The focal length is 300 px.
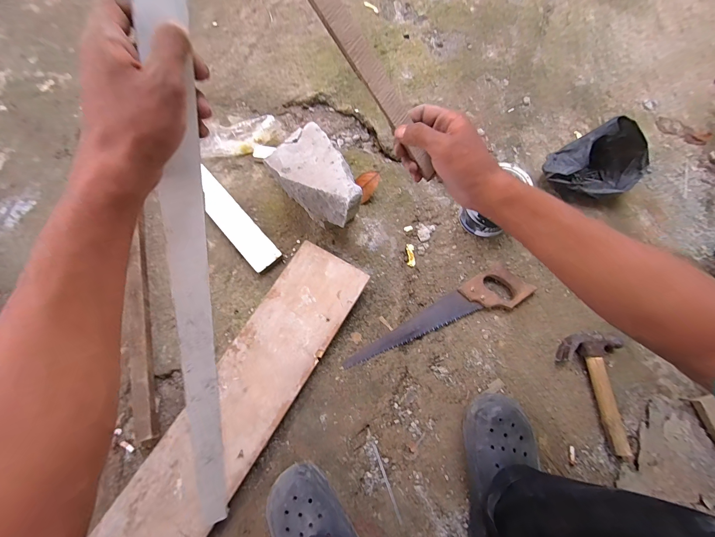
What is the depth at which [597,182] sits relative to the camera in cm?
75.8

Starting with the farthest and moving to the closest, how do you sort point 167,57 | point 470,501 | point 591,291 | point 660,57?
point 660,57
point 470,501
point 591,291
point 167,57

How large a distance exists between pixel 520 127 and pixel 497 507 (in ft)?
2.813

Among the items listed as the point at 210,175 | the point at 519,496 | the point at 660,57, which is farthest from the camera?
the point at 660,57

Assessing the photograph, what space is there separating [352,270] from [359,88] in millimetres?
576

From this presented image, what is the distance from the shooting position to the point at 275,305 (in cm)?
63.3

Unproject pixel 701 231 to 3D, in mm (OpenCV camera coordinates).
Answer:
(827, -90, 728)

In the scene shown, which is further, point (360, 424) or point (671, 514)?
point (360, 424)

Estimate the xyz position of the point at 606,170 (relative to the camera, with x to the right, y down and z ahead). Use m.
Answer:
(0.609, -0.240, 0.739)

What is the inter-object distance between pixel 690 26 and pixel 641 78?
0.940ft

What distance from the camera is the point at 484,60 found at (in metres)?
0.900

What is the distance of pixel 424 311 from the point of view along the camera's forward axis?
0.644 metres

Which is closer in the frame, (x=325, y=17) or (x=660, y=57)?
(x=325, y=17)

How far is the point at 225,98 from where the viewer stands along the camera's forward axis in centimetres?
85.5

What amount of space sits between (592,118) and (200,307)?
104.9 cm

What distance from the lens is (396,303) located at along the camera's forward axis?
0.659 meters

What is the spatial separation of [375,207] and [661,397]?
69.1 centimetres

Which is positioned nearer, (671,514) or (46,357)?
(46,357)

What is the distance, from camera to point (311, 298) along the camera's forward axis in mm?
629

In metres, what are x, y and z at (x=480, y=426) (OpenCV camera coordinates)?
(0.213, 0.274, 0.526)

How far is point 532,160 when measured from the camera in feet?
2.588

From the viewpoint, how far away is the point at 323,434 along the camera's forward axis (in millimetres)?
568

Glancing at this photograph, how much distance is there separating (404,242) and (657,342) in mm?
482
